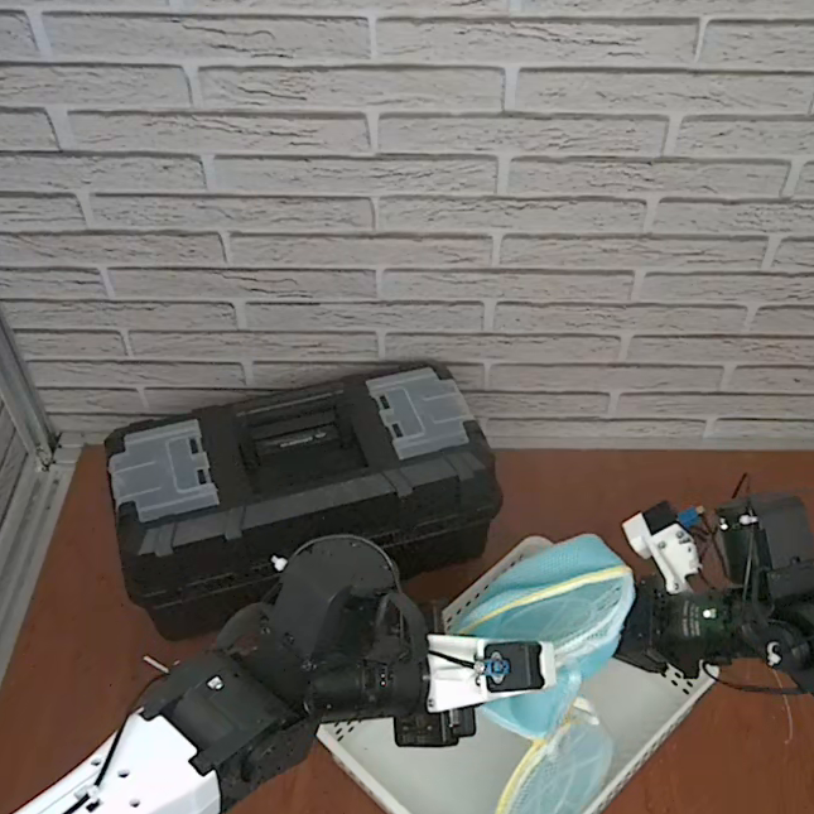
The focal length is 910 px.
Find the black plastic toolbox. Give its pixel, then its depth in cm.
(206, 513), 93.0 cm
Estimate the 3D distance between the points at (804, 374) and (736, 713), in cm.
47.6
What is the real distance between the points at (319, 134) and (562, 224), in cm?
28.0
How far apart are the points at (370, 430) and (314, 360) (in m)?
0.214
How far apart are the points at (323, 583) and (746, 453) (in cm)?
85.5
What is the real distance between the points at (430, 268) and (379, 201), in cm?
10.2
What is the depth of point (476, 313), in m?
1.117
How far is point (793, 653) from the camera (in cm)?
62.5
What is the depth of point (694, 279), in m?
1.077
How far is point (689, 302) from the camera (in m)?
1.099
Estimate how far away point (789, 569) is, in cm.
67.4
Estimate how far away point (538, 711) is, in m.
0.732
